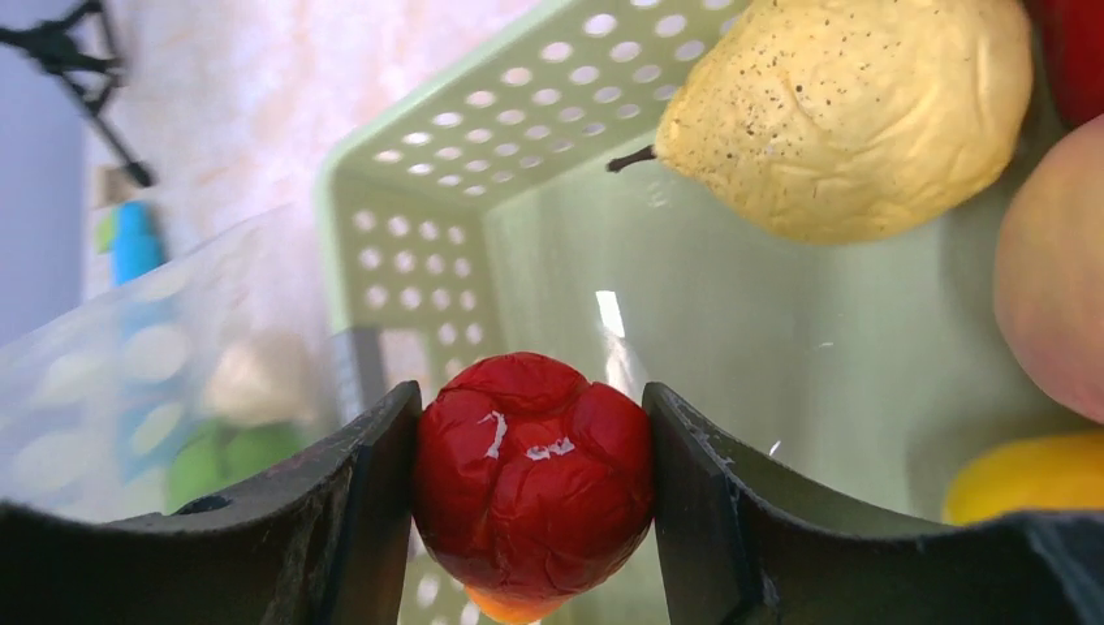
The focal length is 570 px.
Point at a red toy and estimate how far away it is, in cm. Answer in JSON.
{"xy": [534, 495], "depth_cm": 10.9}
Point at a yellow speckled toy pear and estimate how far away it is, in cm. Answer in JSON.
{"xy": [841, 123], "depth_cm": 12.7}
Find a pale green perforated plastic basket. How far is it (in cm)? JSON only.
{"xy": [826, 345], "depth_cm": 18.7}
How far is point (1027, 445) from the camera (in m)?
0.135
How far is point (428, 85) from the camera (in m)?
0.180
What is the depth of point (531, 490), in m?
0.110
